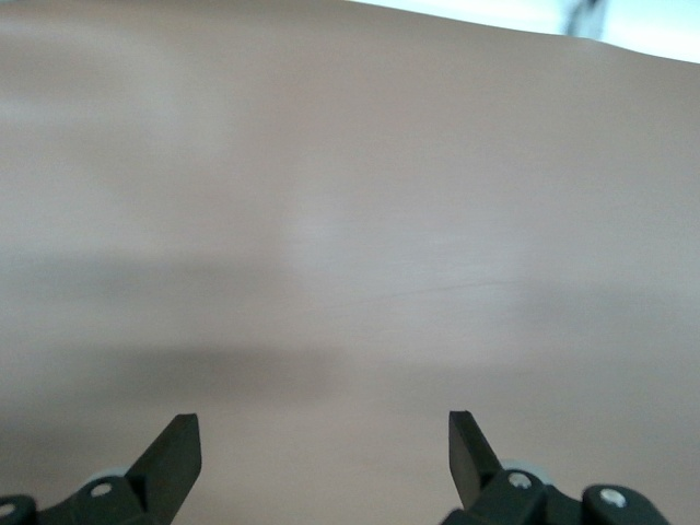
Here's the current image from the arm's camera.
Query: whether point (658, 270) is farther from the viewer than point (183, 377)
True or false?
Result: True
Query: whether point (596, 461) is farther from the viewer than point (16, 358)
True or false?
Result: True
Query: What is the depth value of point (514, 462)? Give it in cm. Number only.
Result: 33.7
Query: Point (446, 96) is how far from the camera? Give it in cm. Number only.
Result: 34.3
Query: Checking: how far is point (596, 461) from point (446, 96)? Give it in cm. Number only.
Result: 33.0
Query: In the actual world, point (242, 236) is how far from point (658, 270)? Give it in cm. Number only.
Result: 35.7
